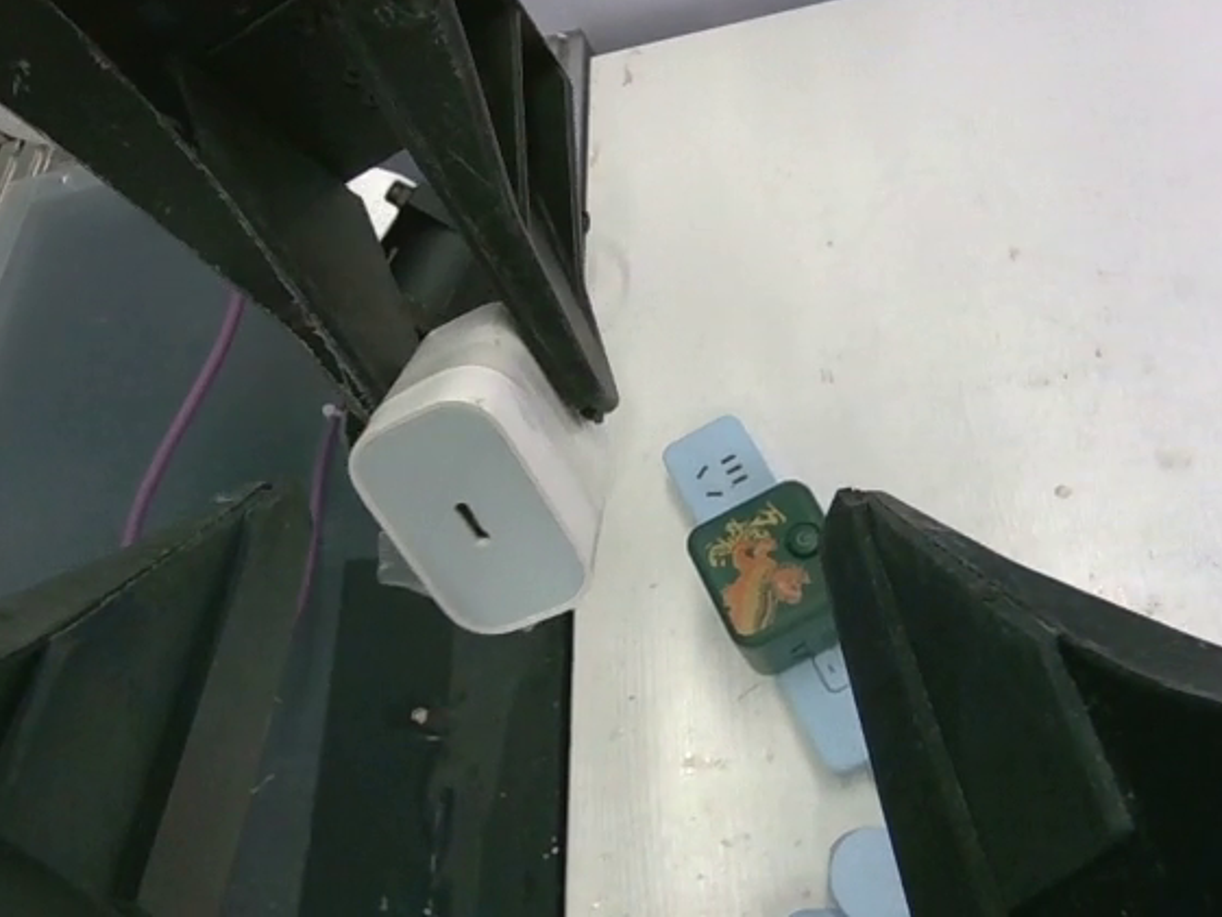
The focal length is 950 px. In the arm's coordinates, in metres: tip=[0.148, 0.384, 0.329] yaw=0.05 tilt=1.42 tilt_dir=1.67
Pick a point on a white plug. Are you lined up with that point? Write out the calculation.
White plug: at (475, 454)
Spot straight below the gripper: (562, 508)
Gap right in the image: about -0.009 m
Gap up in the image: about 0.004 m
Image right, in the arm's axes = (cos(yaw), sin(yaw)) = (cos(0.05), sin(0.05)) = (0.999, 0.050)
Image up, in the arm's axes = (-sin(yaw), cos(yaw)) = (-0.050, 0.999)
Move = gap right * image right + gap up * image up = -0.009 * (0.999, 0.050) + 0.004 * (-0.050, 0.999) = (-0.009, 0.004) m
New position = tip + move = (0.148, 0.384) + (-0.009, 0.004) = (0.139, 0.388) m
Length of the move = sqrt((-0.009)^2 + 0.004^2) = 0.010 m
Lined up (within 0.02 m)? 0.010 < 0.02, so yes
